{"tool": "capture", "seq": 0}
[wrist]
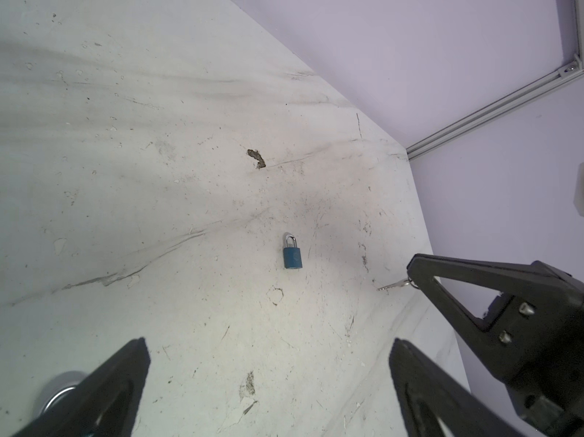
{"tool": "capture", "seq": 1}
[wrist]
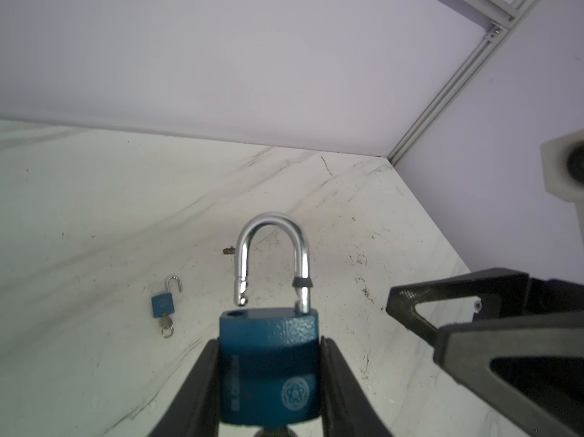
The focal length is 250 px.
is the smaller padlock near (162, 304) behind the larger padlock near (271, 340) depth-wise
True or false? True
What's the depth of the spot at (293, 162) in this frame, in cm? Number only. 61.2
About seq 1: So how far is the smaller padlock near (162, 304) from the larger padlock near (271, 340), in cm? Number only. 27.5
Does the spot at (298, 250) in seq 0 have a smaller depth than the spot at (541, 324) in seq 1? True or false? False
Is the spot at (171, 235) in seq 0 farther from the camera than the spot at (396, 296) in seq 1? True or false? True
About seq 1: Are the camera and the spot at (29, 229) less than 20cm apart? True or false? False
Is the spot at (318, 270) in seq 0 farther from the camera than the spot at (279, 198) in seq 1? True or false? False
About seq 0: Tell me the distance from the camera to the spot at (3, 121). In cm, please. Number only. 16.1
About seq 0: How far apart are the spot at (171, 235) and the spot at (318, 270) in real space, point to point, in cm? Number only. 20.5
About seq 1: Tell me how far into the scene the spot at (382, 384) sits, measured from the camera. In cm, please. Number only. 37.8
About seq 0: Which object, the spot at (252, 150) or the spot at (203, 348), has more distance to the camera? spot at (252, 150)
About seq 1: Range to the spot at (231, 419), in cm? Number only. 8.3
